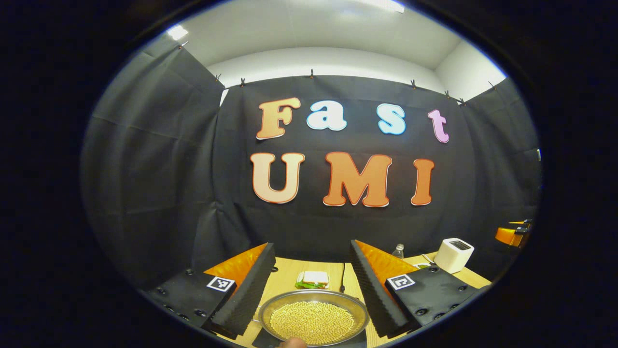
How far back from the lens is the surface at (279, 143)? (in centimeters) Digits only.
89.2

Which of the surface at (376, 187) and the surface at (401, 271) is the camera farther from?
surface at (376, 187)

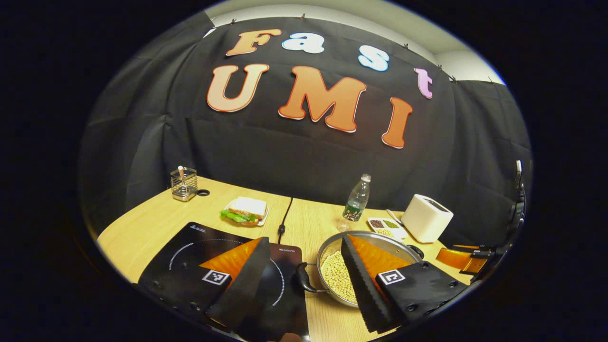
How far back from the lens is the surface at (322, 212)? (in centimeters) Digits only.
55.9

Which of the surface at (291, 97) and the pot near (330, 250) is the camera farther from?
surface at (291, 97)

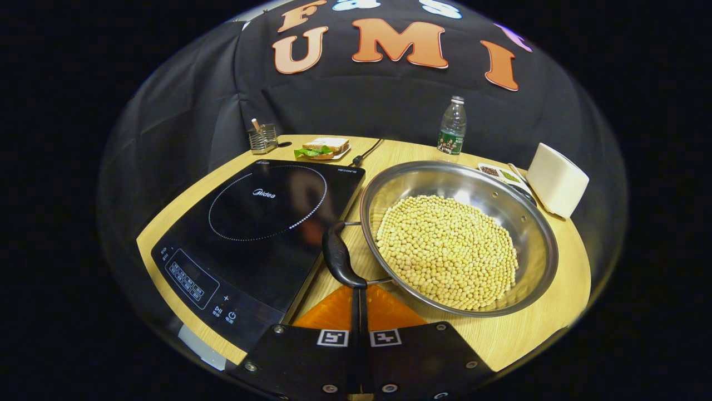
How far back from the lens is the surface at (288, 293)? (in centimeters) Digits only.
13.3

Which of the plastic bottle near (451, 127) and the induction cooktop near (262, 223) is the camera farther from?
plastic bottle

